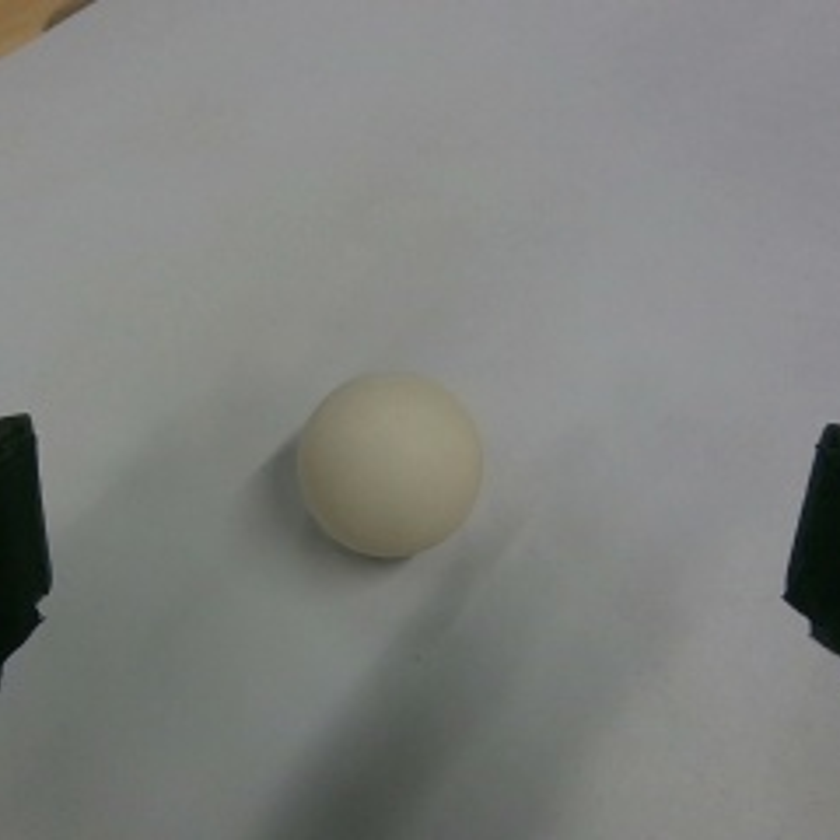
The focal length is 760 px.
How wide is the ball at pixel [390, 467], so I know how far to open the claw (centimeters)? Format: JSON
Answer:
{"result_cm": 4.0}
How far into the scene is the ball at pixel [390, 467], counting from the camera (centimeters)? Format: JSON
Answer:
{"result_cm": 15.1}
